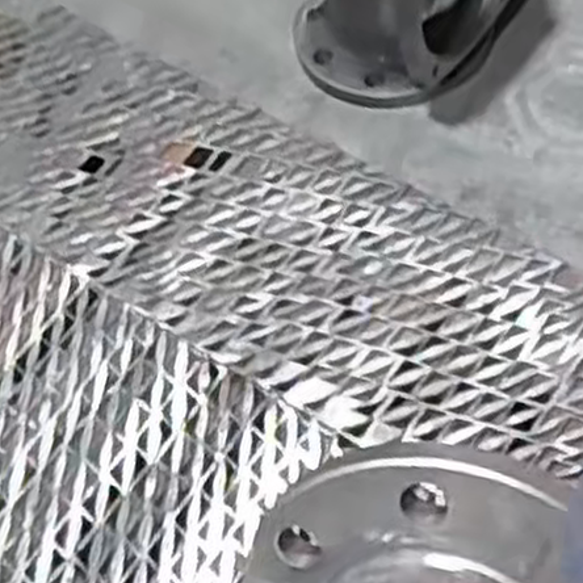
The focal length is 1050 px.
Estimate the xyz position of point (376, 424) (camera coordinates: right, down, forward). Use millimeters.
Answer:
(49, 76, 600)

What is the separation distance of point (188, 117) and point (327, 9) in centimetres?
33.1

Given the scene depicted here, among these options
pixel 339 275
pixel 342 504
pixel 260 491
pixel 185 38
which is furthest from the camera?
pixel 185 38

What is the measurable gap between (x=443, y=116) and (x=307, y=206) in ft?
1.135

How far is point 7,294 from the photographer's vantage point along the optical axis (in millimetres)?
692

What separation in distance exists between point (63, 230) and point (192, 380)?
0.146m

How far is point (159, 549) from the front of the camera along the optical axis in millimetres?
586

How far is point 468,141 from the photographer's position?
0.965 metres

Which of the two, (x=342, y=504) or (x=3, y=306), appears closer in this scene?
(x=342, y=504)

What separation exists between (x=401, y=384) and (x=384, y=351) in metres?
0.024

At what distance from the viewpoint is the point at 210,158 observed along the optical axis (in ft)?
2.388

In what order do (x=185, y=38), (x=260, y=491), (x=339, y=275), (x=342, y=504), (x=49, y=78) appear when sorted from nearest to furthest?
(x=342, y=504)
(x=260, y=491)
(x=339, y=275)
(x=49, y=78)
(x=185, y=38)

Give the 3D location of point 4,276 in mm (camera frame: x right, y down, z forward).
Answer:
(-179, -10, 700)

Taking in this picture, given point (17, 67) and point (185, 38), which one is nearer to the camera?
point (17, 67)

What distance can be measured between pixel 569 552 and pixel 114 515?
0.399 metres

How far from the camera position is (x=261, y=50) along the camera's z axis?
1.075 meters

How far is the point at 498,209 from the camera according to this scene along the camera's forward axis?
2.969 ft

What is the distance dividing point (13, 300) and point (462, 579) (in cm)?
38.9

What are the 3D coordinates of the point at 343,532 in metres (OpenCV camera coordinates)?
(0.021, 0.096, 0.426)

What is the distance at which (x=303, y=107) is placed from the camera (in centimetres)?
102.3

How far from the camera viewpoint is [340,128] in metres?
1.011

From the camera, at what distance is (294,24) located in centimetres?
105.7

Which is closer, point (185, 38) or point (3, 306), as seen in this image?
point (3, 306)
